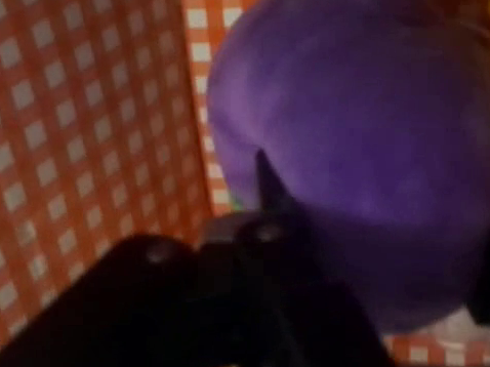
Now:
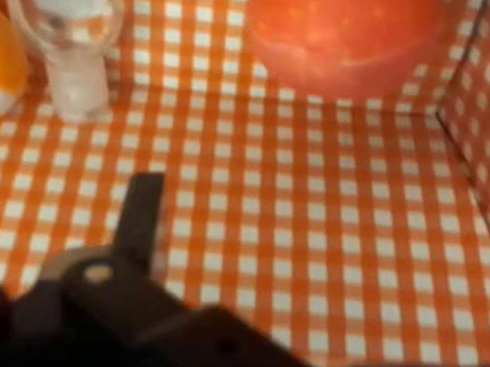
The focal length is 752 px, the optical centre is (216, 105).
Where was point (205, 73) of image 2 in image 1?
out of view
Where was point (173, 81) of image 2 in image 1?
out of view
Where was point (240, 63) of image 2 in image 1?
out of view
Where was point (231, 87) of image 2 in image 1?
out of view
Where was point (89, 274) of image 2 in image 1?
on the gripper
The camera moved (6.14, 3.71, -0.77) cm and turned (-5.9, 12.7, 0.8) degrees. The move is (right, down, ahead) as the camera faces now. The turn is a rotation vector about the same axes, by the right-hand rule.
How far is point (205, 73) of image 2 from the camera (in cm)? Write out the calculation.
In image 1: out of view, so can't triangulate
Estimated depth: about 27.1 cm
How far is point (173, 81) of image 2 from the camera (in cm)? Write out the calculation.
In image 1: out of view, so can't triangulate
Estimated depth: about 27.4 cm
